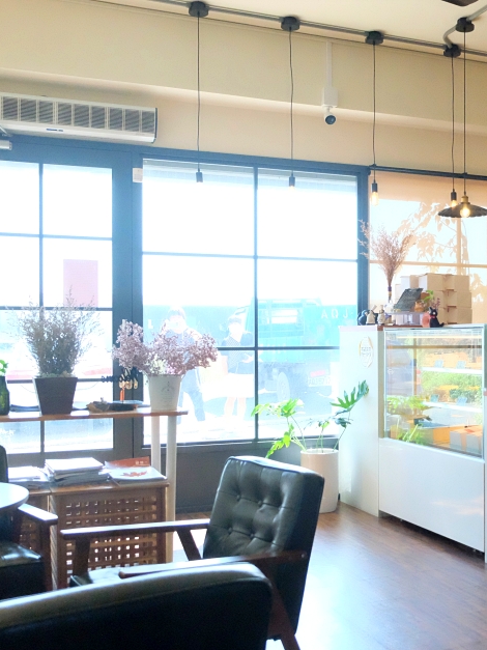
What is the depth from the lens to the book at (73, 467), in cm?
378.0
